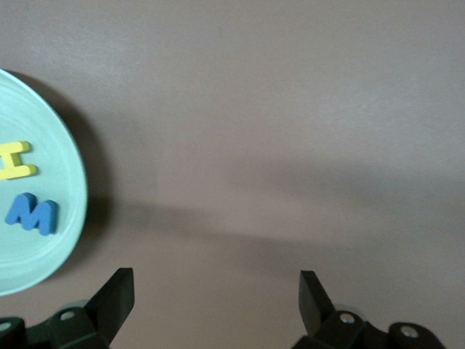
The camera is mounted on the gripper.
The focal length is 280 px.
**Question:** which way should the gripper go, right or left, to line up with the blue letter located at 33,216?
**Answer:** Left.

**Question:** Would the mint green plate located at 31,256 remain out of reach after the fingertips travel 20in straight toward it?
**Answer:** Nope.

